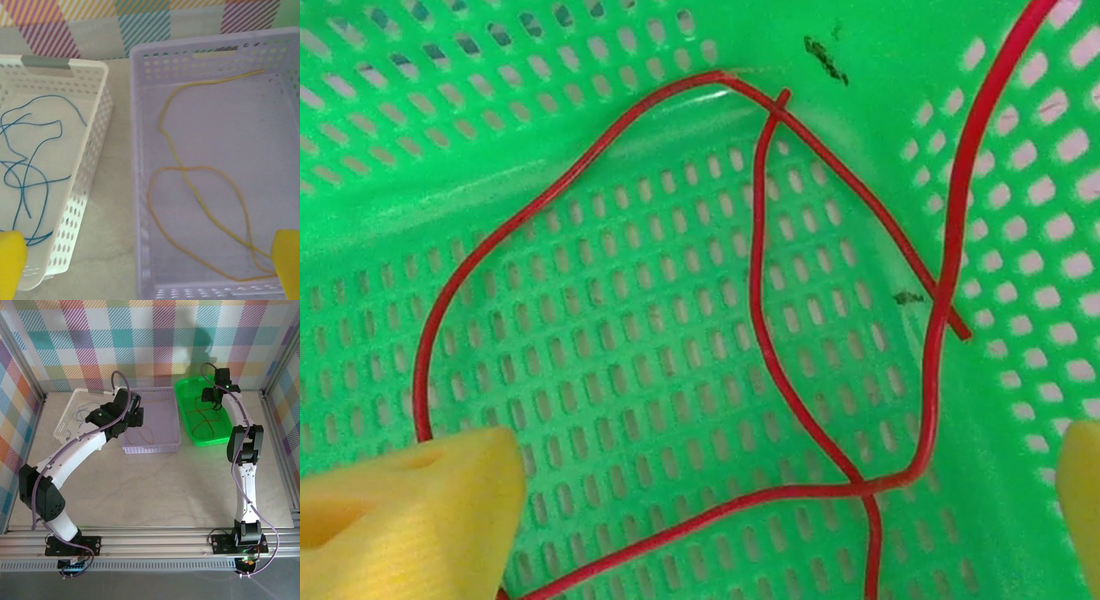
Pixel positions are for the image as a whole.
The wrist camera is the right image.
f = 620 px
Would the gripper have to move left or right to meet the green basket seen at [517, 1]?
Left.

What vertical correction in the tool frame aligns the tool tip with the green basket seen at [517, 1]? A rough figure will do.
Up: 57 millimeters.

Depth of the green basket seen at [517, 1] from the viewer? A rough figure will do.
~128 millimeters.

